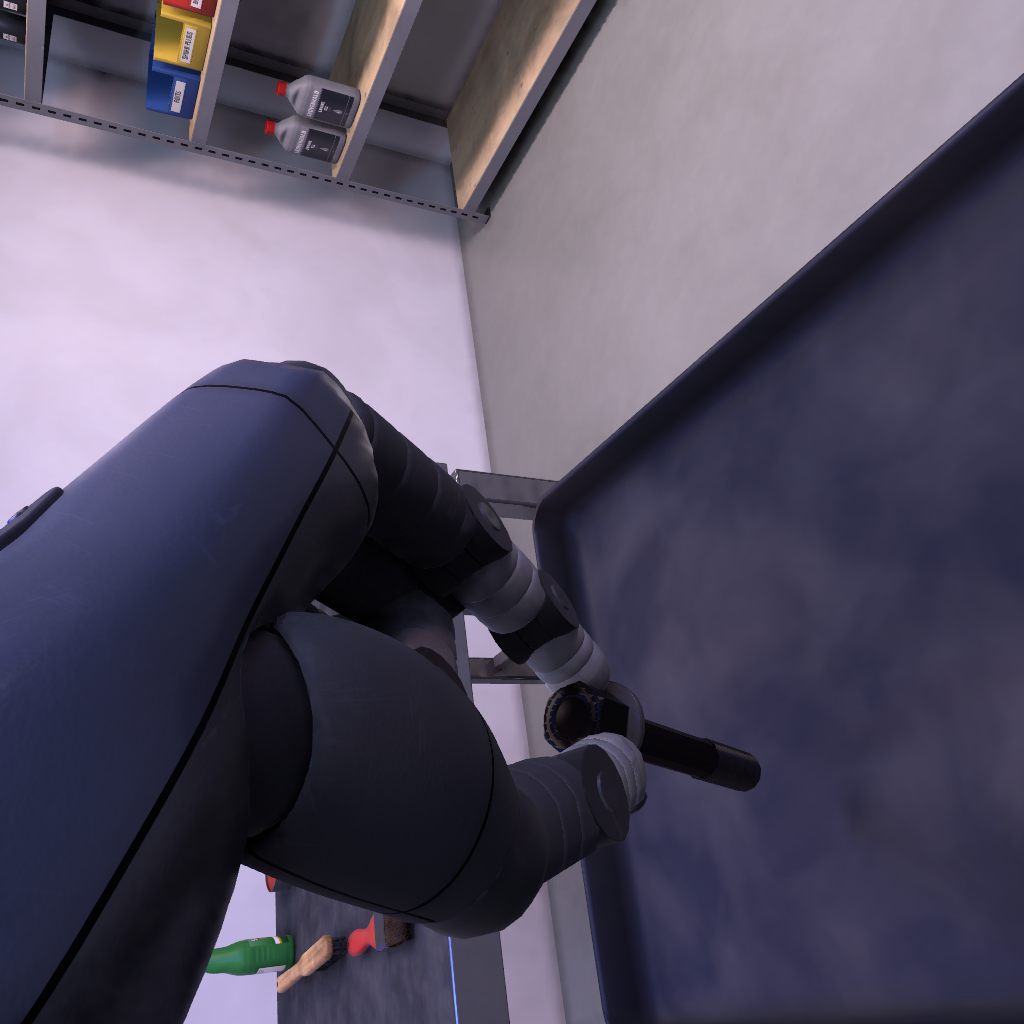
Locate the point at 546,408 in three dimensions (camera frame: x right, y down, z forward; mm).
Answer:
(96, -289, 2631)

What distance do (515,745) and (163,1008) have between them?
2528 mm

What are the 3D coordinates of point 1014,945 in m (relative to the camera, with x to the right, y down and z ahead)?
(0.109, 0.094, 0.204)

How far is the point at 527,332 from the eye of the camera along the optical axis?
2.78 metres

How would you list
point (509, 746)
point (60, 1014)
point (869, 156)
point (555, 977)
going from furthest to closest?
1. point (509, 746)
2. point (555, 977)
3. point (869, 156)
4. point (60, 1014)

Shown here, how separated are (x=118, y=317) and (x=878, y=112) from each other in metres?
1.98

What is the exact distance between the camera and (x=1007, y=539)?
217 millimetres

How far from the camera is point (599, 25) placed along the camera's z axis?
2.55 metres

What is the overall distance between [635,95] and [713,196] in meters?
0.50

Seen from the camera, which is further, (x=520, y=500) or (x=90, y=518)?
(x=520, y=500)

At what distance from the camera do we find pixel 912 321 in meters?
0.25

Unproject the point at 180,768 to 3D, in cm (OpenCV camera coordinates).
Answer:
(-2.8, 2.2, 8.0)

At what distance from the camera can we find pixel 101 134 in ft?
9.37

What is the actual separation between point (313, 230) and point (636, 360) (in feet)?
4.46

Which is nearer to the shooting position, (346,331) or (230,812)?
(230,812)

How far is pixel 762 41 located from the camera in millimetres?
1924

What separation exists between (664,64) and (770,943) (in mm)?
2329

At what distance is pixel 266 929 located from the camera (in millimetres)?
2070

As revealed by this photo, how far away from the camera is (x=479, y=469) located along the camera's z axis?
2.91 metres

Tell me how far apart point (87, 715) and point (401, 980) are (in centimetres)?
116.6

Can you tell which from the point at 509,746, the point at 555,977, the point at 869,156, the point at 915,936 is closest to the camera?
the point at 915,936

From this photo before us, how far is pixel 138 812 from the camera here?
2.98 inches
